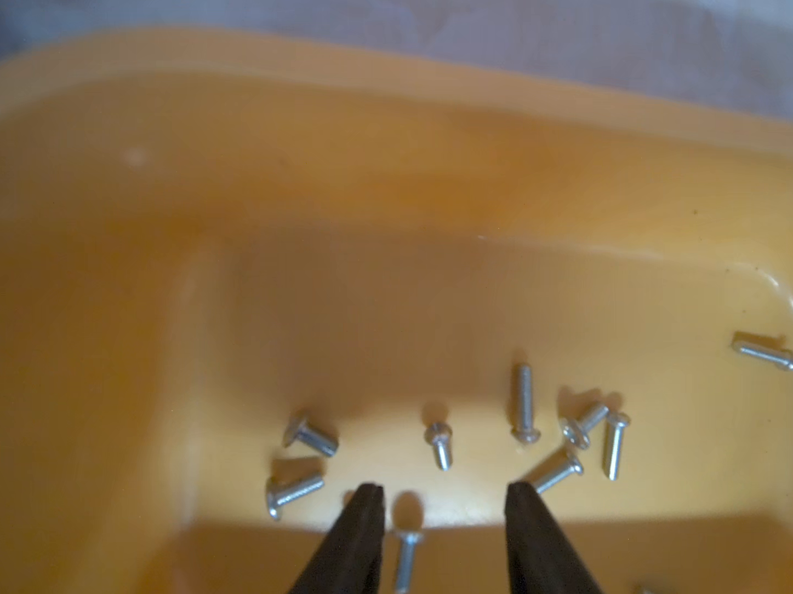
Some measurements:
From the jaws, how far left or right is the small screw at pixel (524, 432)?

right 2.8 cm

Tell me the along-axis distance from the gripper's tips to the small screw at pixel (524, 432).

around 2.9 cm

